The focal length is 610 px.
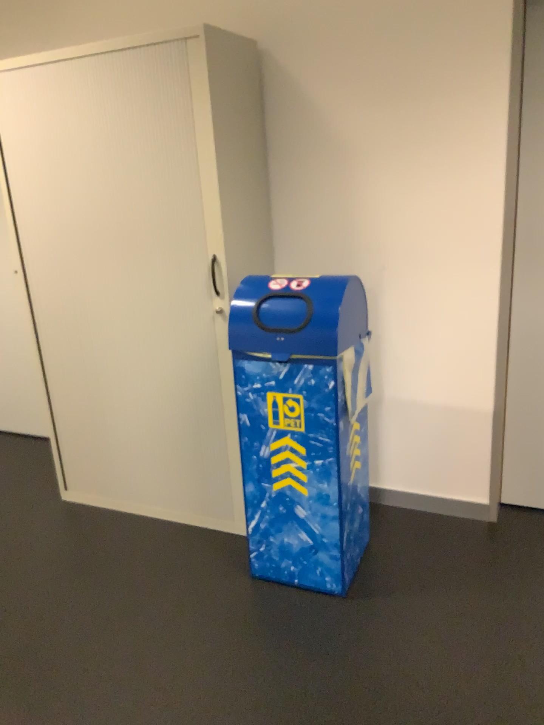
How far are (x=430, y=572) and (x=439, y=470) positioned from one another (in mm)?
478

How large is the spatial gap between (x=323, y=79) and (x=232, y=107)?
37 centimetres

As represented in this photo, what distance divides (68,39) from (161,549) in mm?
2224

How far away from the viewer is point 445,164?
86.1 inches

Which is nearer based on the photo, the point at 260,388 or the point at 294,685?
the point at 294,685

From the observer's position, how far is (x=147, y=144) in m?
2.16

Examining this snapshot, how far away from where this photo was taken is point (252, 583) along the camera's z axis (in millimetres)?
2207

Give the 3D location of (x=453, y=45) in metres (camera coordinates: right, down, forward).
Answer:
(0.62, -1.05, 2.06)

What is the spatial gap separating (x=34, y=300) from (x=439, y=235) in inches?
66.8

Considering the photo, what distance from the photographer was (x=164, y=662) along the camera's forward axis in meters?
1.87

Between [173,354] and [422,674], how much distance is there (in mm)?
1389

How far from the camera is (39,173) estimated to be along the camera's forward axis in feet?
7.87

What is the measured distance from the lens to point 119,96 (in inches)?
84.5

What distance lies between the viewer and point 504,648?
1842mm

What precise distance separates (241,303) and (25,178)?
114cm

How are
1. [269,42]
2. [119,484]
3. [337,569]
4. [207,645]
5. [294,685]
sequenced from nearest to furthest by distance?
[294,685]
[207,645]
[337,569]
[269,42]
[119,484]

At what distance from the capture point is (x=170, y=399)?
2.46m

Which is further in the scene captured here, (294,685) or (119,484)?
(119,484)

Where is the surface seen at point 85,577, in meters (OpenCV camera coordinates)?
(-0.70, 0.84, 2.29)

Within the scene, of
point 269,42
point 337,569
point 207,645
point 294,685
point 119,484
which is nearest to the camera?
point 294,685

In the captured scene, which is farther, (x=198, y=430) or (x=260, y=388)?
(x=198, y=430)

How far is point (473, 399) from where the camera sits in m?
2.41

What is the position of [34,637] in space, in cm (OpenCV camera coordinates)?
(-78, 93, 200)
